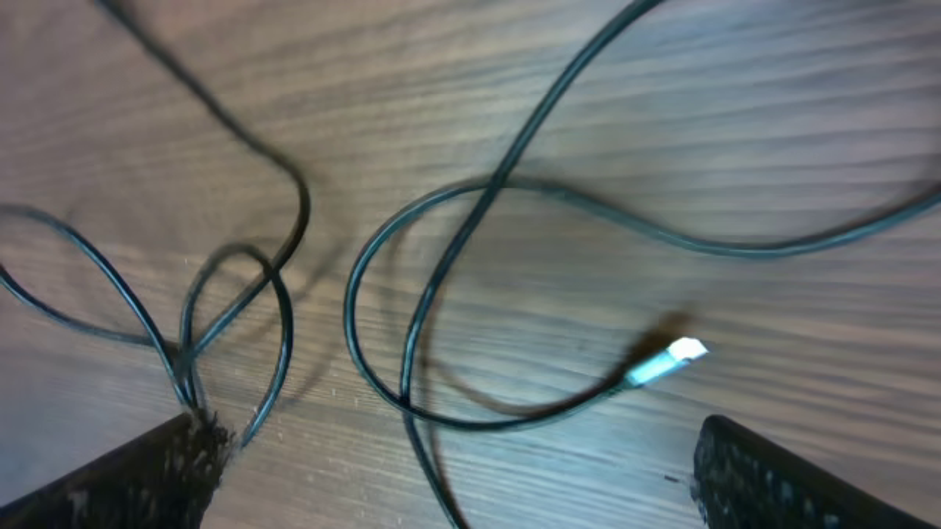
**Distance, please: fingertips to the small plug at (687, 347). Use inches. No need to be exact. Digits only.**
5

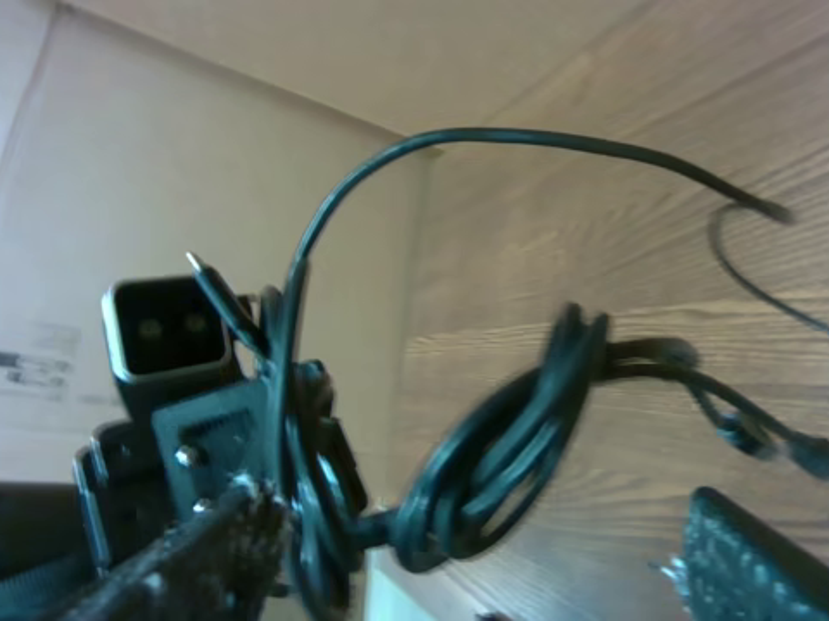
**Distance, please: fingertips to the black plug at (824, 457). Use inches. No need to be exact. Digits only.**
15

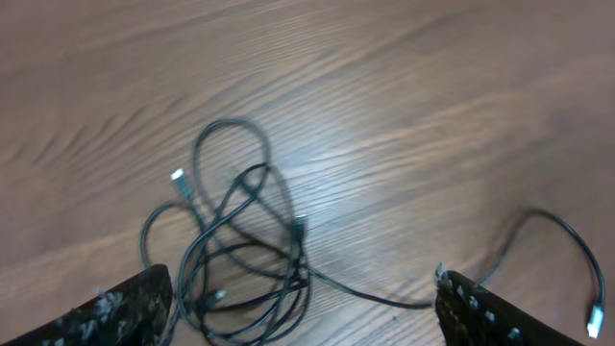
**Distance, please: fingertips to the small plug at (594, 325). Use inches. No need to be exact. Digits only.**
17

